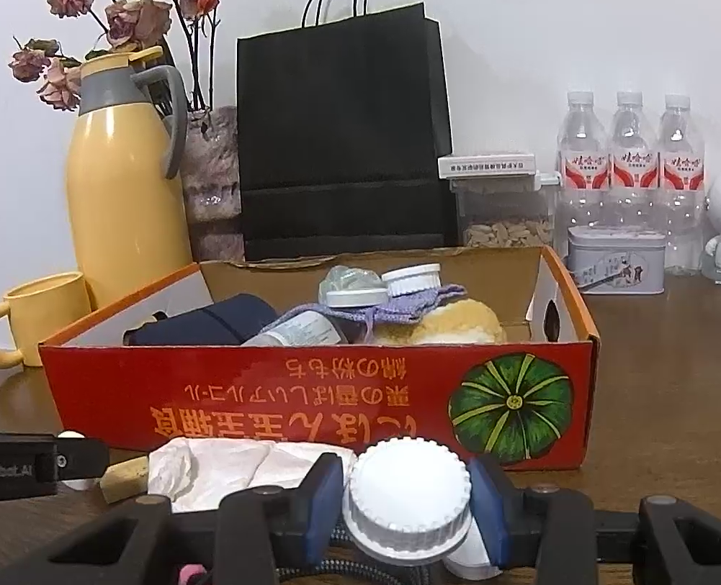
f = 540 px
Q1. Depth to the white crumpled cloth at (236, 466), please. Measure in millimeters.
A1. 244

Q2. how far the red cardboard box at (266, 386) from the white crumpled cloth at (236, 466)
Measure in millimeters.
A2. 43

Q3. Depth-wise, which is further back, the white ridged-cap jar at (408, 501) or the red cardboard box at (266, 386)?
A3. red cardboard box

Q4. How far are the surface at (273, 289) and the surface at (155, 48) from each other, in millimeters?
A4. 308

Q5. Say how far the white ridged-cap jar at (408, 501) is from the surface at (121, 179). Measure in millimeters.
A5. 513

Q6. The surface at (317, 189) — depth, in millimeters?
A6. 631

